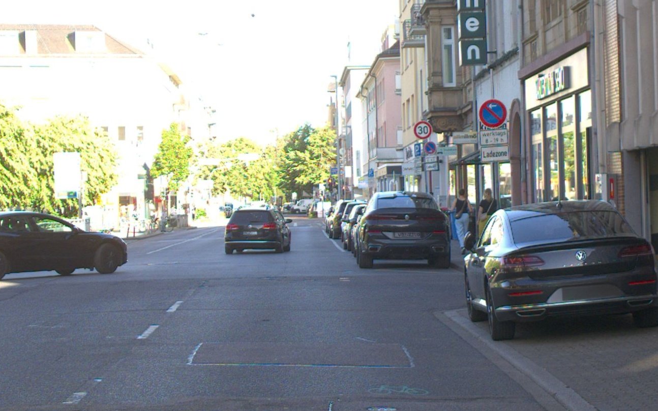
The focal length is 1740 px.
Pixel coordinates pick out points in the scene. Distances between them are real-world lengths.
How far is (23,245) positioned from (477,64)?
28510mm

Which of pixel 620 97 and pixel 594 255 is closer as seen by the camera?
pixel 594 255

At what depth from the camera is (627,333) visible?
743 inches

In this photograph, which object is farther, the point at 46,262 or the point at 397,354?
the point at 46,262

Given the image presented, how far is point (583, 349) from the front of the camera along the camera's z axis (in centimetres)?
1760

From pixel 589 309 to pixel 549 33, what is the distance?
2578cm

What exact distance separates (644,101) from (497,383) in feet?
56.4

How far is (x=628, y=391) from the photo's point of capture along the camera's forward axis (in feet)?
45.6

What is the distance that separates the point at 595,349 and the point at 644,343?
49cm

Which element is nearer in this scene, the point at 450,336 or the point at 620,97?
the point at 450,336

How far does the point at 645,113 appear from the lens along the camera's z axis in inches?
1235

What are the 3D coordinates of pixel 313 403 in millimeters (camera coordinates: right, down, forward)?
(-114, 1522, 13458)

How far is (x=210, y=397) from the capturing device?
539 inches

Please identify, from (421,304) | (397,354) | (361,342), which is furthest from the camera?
(421,304)

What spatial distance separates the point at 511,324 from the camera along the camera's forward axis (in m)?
18.5

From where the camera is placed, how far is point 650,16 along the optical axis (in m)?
31.4

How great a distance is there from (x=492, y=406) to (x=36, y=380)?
13.8ft

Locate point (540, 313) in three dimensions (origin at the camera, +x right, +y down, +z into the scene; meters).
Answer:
(2.18, 1.11, 17.91)

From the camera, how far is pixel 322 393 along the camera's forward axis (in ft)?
46.0

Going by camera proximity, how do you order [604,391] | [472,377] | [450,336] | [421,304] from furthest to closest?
[421,304]
[450,336]
[472,377]
[604,391]

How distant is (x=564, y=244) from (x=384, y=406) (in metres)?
5.28

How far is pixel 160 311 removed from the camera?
24.0 meters

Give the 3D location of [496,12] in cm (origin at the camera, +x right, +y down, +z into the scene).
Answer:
(487, -557, 5082)
